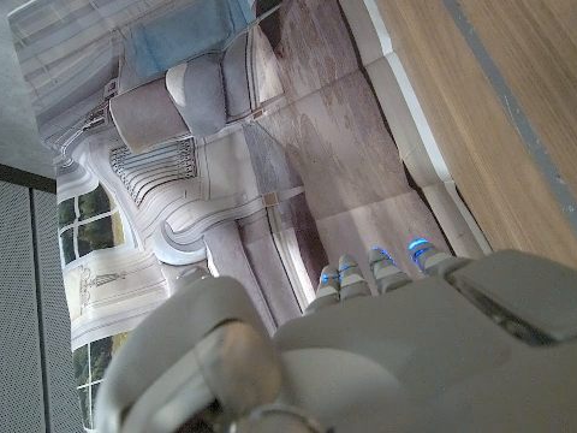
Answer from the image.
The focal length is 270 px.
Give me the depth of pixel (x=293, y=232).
around 16.1 inches
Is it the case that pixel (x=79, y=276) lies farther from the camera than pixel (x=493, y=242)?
yes
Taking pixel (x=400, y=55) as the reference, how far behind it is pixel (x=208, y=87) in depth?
around 3.5 inches
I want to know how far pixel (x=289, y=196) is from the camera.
around 17.7 inches
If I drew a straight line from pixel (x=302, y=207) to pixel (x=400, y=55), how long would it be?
around 11.3 inches
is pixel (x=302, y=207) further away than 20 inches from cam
no
